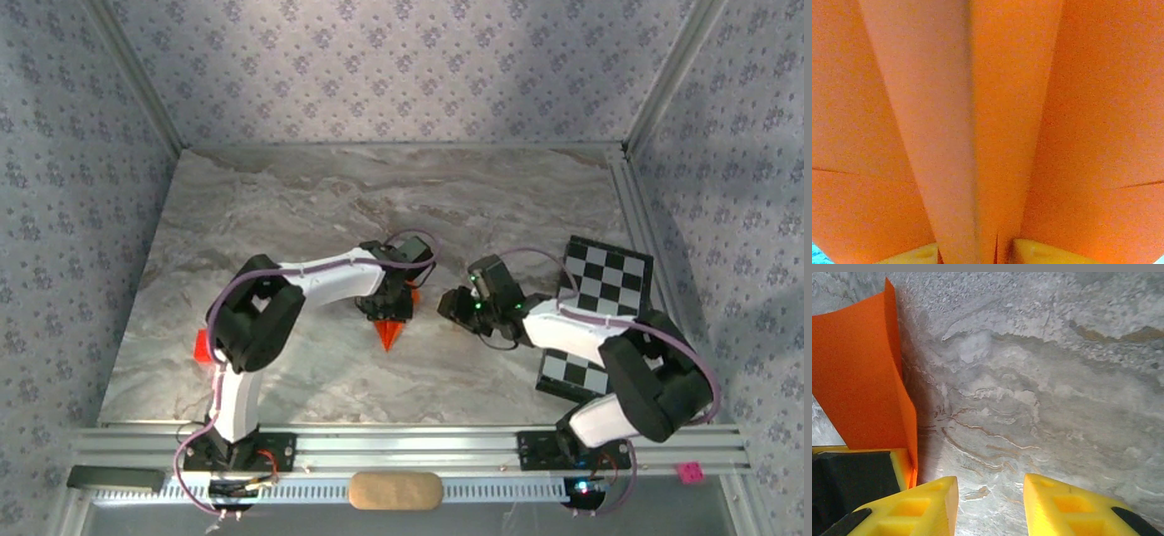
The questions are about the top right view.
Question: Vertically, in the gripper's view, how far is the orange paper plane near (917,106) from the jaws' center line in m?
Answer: The gripper's vertical error to the orange paper plane near (917,106), expressed in its own frame, is 0.056 m up.

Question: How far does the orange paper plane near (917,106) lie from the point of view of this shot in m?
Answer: The estimated depth of the orange paper plane near (917,106) from the camera is 0.053 m.

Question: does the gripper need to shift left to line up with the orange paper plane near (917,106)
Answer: yes

